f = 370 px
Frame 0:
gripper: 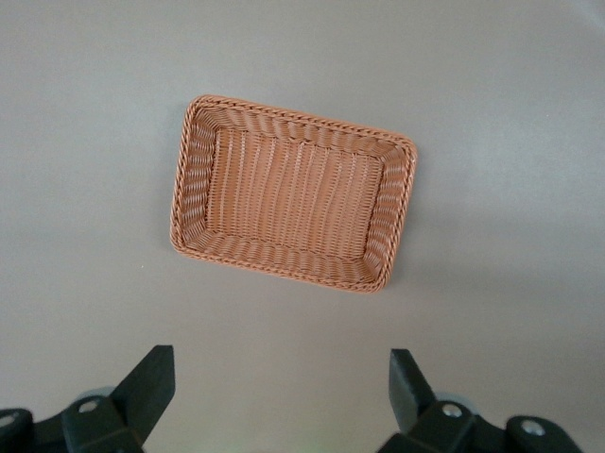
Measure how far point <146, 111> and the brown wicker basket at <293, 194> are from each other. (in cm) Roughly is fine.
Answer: 27
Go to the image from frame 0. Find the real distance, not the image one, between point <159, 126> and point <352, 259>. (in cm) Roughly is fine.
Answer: 39
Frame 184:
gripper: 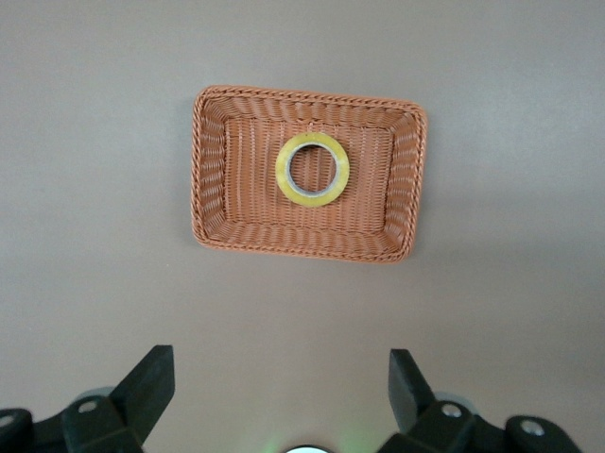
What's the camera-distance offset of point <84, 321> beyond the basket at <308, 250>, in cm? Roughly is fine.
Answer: 10
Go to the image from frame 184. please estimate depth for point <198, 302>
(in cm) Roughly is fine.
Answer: 66
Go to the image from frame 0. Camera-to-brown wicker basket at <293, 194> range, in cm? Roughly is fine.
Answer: 60
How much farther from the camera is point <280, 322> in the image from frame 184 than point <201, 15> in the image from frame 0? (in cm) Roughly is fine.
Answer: 10
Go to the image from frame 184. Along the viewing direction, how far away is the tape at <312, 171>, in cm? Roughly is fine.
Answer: 61
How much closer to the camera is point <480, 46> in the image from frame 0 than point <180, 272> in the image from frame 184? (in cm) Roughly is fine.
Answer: 9
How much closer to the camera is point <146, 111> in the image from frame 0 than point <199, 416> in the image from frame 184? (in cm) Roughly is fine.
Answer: 11
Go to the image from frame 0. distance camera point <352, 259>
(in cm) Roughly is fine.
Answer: 62
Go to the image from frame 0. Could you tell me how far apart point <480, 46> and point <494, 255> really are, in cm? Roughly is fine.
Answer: 34
